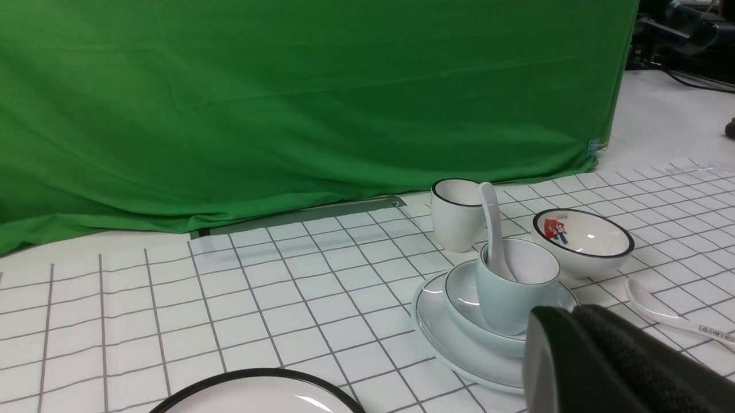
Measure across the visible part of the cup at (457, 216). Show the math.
Actual size ~ 9.2 cm
Edge pixels: (455, 179), (459, 252)
Size in pixels = sqrt((459 - 455)**2 + (252 - 179)**2) = 73 px
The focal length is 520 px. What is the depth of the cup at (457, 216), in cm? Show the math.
Distance = focal length * actual size / size in pixels = 520 * 9.2 / 73 = 65.5 cm
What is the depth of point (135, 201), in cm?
63.1
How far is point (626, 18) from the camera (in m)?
0.817
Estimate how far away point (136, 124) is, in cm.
60.0
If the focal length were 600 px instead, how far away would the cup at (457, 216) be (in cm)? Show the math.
Distance = focal length * actual size / size in pixels = 600 * 9.2 / 73 = 75.6 cm
